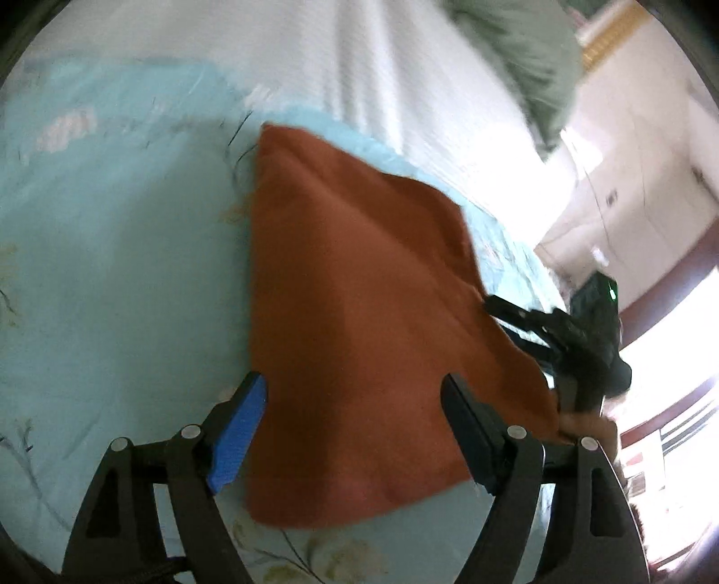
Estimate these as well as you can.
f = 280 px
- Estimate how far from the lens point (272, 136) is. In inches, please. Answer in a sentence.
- The photo places point (272, 136) at a depth of 8.7 in.
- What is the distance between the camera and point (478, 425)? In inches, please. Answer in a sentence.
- The distance from the camera to point (478, 425) is 3.0 in.
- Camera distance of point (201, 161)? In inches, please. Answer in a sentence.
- The z-distance from the camera to point (201, 161) is 7.9 in.
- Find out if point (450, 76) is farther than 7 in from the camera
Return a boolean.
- true
